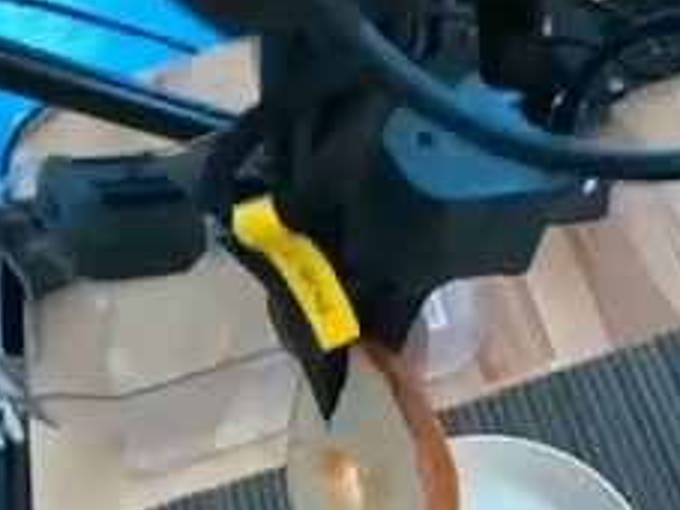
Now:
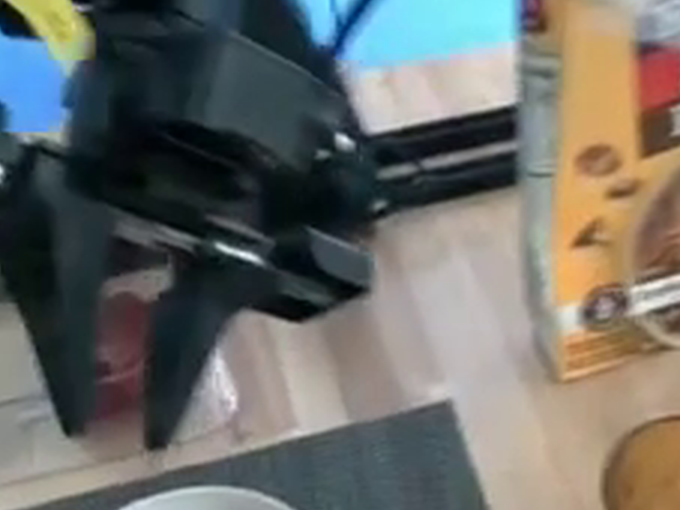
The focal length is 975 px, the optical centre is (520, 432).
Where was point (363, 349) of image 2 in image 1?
[618, 262]
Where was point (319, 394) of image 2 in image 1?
[574, 317]
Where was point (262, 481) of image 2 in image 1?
[522, 423]
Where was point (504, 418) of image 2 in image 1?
out of view
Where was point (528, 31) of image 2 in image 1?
out of view
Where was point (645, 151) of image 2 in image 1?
out of view
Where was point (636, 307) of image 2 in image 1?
out of view
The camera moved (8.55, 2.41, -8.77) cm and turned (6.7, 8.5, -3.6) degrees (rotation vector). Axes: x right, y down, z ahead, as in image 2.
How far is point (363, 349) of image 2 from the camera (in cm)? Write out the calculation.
Same point in image 1: (618, 262)
Lens distortion: small
Without the rotation = (618, 262) rotated by (-6.7, -8.5, 3.6) degrees = (479, 380)
Parallax in x = 479 - 363 = 116 px
Pixels from centre = 479 - 520 = -41 px
Depth = (focal length * move right - pixels from centre * move ahead) / parallax = (975 * 8.55 - (-41) * (-8.77)) / 116 = (8336.25 - 359.57) / 116 = 7976.68 / 116 = 68.8 cm
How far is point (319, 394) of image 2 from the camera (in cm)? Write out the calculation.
Same point in image 1: (574, 317)
Lens distortion: small
Without the rotation = (574, 317) rotated by (-6.7, -8.5, 3.6) degrees = (433, 431)
Parallax in x = 433 - 319 = 114 px
Pixels from centre = 433 - 520 = -87 px
Depth = (focal length * move right - pixels from centre * move ahead) / parallax = (975 * 8.55 - (-87) * (-8.77)) / 114 = (8336.25 - 762.99) / 114 = 7573.26 / 114 = 66.4 cm
